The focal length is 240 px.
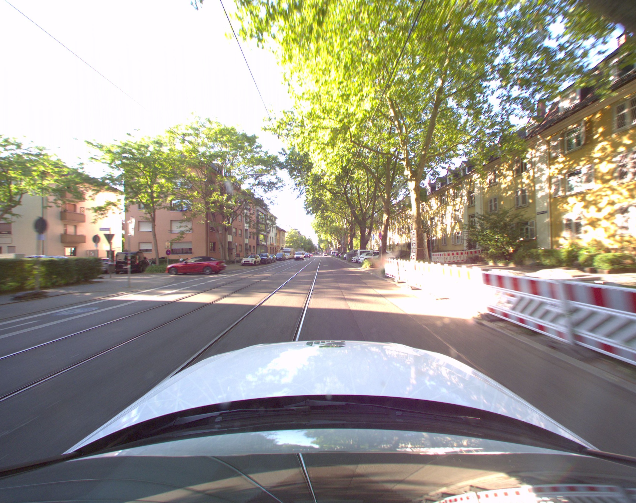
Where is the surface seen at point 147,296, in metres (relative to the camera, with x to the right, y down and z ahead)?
(-6.78, 1.75, 9.19)

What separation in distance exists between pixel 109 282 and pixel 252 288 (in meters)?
9.63

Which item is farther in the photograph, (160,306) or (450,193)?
(450,193)

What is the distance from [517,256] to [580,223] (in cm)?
421

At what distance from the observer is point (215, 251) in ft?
114

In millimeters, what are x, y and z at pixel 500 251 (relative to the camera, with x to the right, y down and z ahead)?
(15130, 113, 20257)

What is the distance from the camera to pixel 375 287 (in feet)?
33.5

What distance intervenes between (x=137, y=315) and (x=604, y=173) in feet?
79.4

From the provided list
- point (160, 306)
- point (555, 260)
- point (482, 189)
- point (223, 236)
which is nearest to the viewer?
point (160, 306)

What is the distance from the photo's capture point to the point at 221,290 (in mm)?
10114

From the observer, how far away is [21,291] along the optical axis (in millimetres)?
10043

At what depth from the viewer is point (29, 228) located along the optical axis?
28.8 metres

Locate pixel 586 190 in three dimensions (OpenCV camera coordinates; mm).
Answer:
(17111, -3825, 15413)

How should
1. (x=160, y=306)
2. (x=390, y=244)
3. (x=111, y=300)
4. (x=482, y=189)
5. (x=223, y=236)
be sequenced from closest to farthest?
1. (x=160, y=306)
2. (x=111, y=300)
3. (x=482, y=189)
4. (x=223, y=236)
5. (x=390, y=244)

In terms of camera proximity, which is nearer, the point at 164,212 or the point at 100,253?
the point at 164,212

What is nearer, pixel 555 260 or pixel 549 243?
pixel 555 260

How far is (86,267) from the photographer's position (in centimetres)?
1268

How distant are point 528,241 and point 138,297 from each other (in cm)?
2723

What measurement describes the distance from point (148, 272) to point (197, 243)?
984 centimetres

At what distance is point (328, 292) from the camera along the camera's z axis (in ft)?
29.8

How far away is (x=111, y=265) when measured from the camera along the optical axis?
1634 centimetres

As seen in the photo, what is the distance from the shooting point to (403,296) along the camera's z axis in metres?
8.20

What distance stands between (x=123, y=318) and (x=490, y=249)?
80.9 feet
